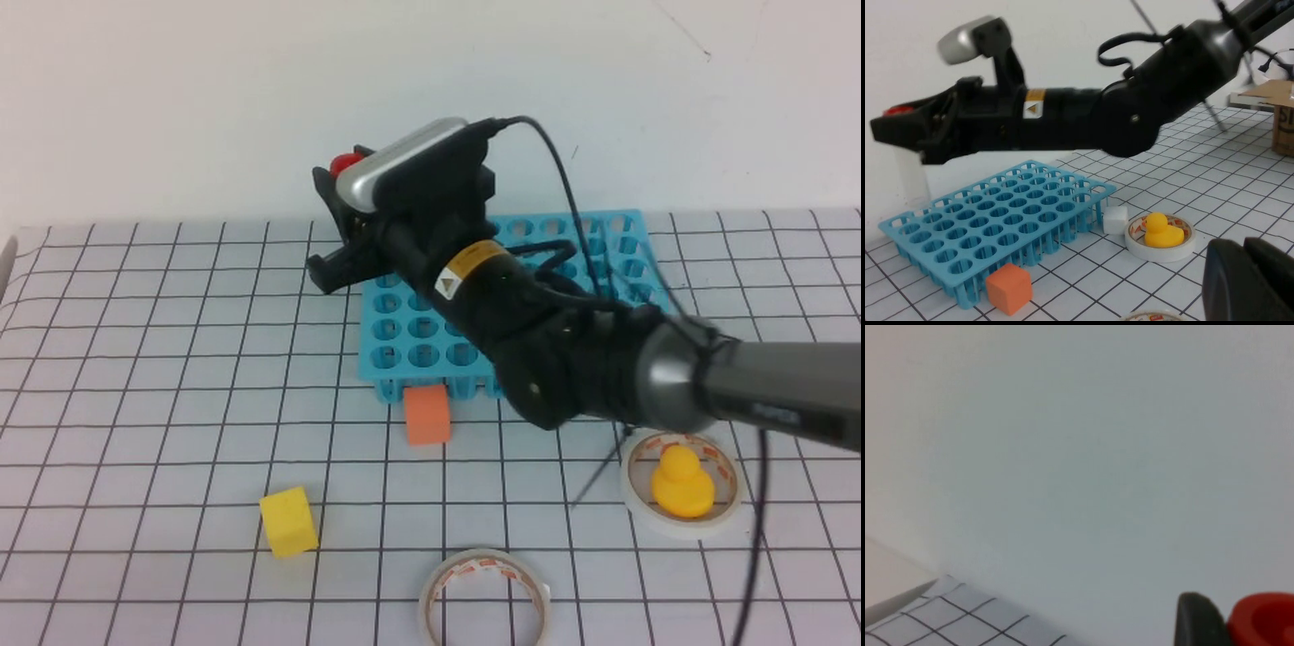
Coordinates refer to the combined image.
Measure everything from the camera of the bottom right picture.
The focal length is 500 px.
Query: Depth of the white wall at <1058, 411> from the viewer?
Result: About 14.9 in.
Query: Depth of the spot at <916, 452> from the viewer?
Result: About 20.1 in.
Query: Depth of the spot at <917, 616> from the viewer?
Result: About 18.5 in.
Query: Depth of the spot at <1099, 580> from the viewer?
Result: About 15.6 in.
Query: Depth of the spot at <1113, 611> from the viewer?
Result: About 15.5 in.
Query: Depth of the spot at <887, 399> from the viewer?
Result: About 20.4 in.
